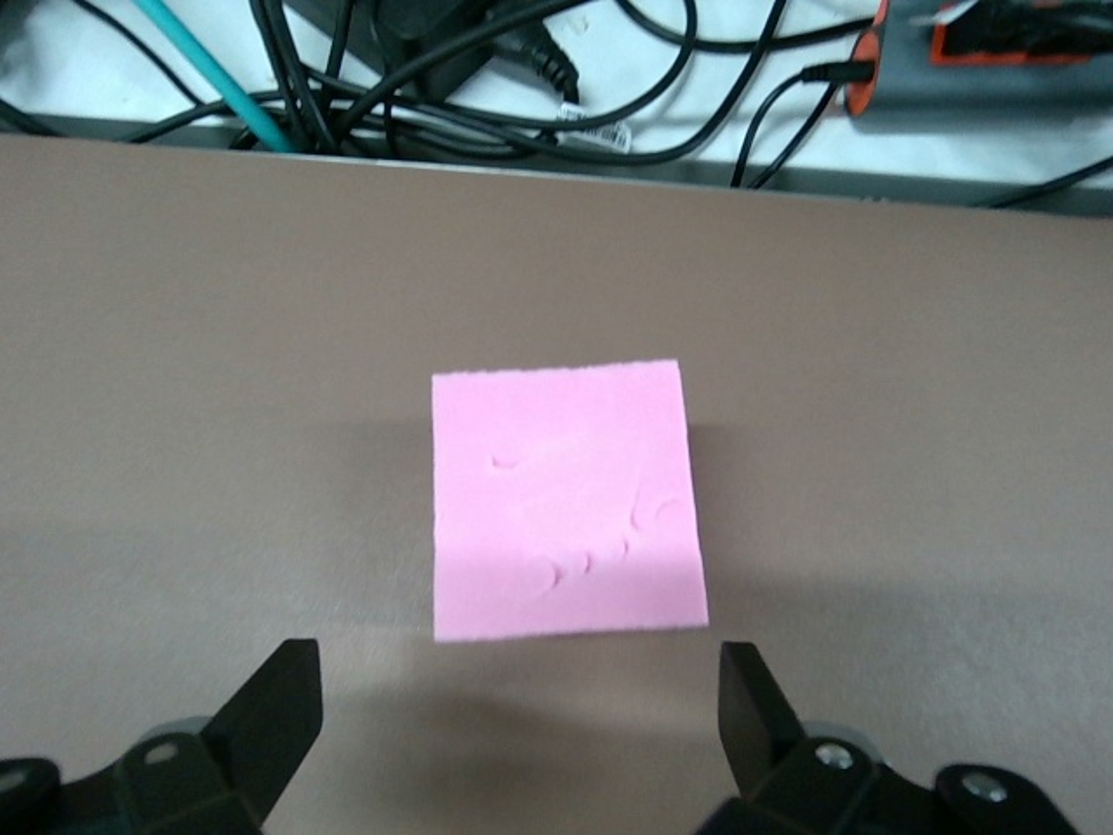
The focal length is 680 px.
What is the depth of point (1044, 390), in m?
0.22
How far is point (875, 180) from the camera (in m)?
0.26
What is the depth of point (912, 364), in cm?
22.6
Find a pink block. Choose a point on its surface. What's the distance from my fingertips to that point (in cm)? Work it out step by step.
Where the fingertips would meet: at (519, 680), depth: about 16.4 cm
Pink block: at (562, 470), depth: about 16.0 cm
Forward = object depth - fingertip depth = 16.0 - 16.4 = -0.4 cm
Right of the fingertips: about 1.0 cm
Down from the fingertips: about -5.1 cm
Distance = sqrt(forward^2 + right^2 + down^2) = sqrt((-0.4)^2 + 1.0^2 + (-5.1)^2) = 5.2 cm
